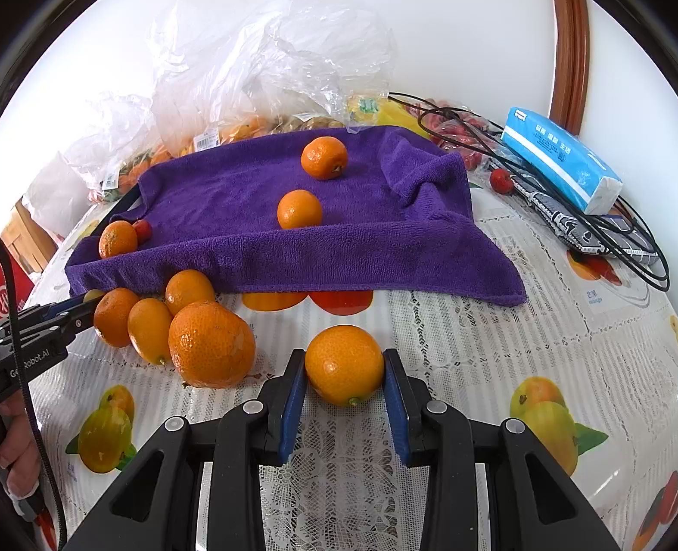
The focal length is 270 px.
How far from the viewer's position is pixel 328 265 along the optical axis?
144 millimetres

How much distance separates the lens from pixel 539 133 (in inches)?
8.12

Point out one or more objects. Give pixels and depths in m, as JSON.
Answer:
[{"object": "worktop", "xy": [533, 341], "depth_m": 0.119}, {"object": "small orange", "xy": [345, 364], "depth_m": 0.098}]

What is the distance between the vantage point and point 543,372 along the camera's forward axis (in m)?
0.11

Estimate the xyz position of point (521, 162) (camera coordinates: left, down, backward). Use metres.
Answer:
(-0.213, -0.137, -0.236)

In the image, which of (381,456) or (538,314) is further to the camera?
(538,314)

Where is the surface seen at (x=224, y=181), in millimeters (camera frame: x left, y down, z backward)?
(131, -110, -272)

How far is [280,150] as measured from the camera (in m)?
0.29

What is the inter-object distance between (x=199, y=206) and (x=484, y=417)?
0.944 ft

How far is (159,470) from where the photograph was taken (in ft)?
0.15

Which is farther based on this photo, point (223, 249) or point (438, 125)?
point (438, 125)

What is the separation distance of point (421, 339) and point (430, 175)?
109 millimetres

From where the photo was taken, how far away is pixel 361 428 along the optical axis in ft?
0.34

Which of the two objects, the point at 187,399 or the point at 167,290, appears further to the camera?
the point at 167,290

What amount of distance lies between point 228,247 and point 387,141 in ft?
0.64

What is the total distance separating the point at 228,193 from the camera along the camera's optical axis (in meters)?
0.25

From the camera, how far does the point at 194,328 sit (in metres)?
0.10

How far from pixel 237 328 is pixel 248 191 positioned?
0.588ft
